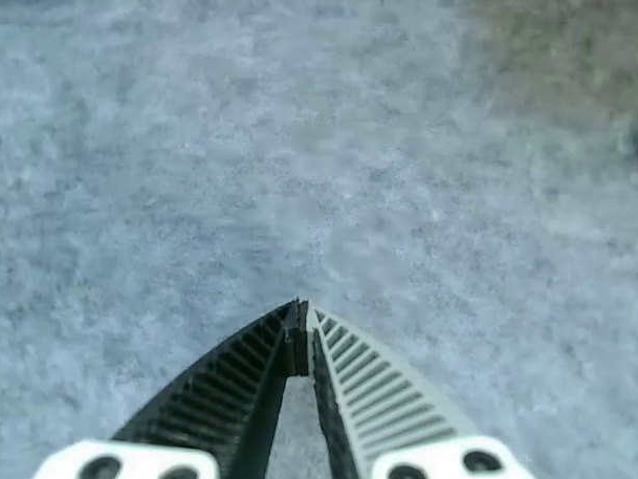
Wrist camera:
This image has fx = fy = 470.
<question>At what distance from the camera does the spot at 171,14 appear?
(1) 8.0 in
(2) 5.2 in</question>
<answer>(2)</answer>
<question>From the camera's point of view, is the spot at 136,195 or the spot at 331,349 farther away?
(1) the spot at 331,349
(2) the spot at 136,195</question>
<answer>(2)</answer>
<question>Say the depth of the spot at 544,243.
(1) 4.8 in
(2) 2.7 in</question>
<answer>(1)</answer>
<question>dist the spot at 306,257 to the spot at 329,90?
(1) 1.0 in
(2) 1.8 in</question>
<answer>(2)</answer>
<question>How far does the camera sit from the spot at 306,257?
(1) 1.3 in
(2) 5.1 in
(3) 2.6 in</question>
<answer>(2)</answer>
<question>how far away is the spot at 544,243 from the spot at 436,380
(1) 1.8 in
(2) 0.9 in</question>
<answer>(1)</answer>
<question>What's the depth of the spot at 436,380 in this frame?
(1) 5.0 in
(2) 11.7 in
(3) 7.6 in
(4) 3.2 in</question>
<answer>(1)</answer>
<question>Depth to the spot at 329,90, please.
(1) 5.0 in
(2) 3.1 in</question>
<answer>(1)</answer>
